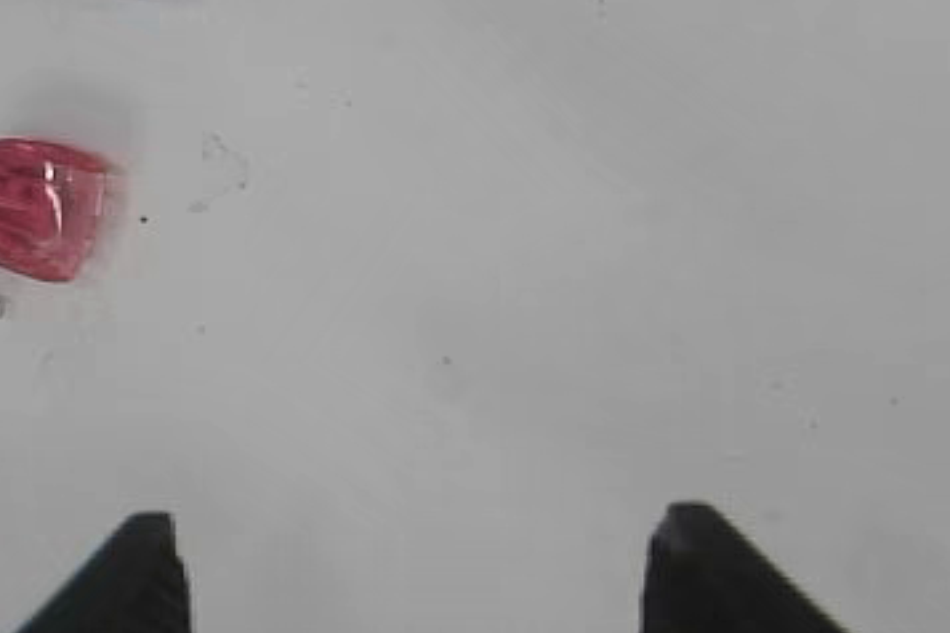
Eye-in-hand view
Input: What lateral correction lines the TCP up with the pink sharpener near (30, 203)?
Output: Looks like 101 millimeters to the left.
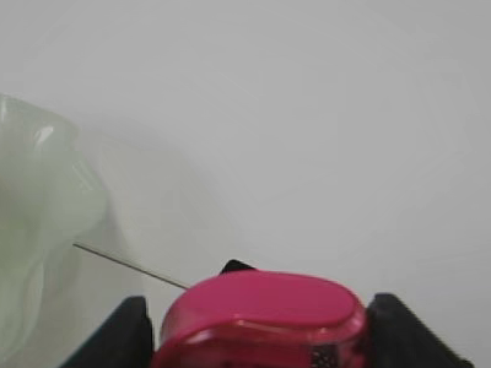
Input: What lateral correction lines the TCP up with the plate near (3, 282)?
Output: Looks like 129 millimeters to the left.
